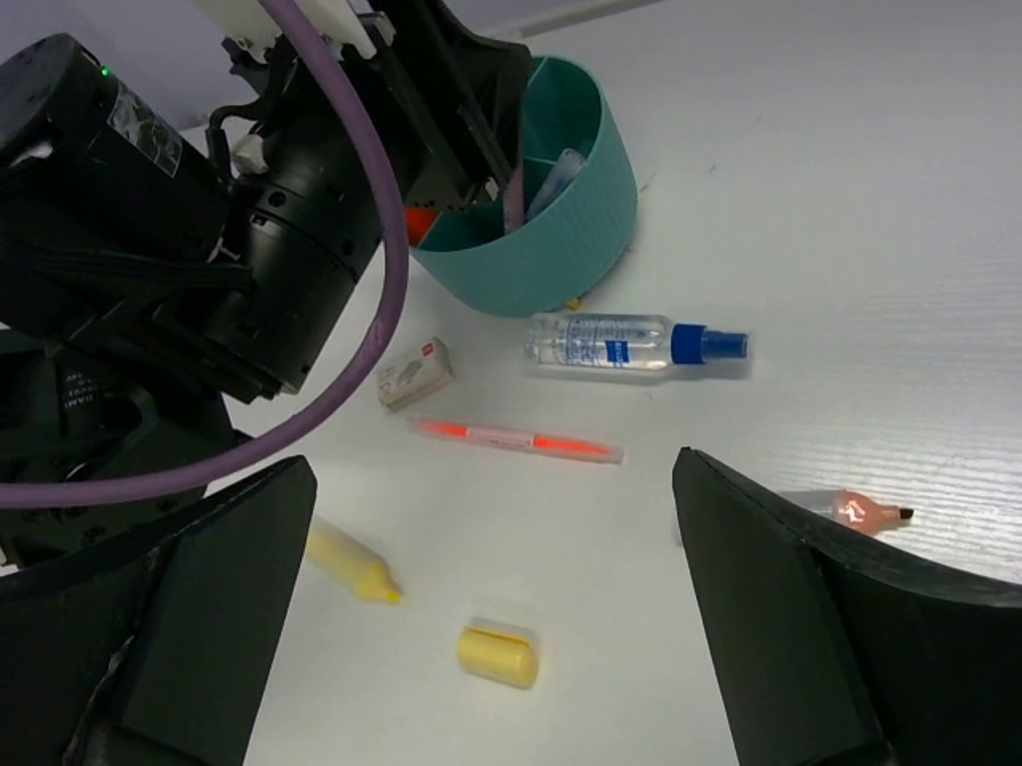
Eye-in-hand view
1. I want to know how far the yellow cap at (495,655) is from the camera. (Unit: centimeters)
31.9 cm or so.
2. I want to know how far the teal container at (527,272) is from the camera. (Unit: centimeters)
35.7 cm or so.
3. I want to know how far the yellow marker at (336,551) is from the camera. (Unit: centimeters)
40.0 cm or so.
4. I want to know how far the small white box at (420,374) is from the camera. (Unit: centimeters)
42.6 cm or so.
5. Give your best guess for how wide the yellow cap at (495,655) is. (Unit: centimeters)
I'd put it at 2.4 cm.
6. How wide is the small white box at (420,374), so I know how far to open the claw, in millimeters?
Roughly 31 mm.
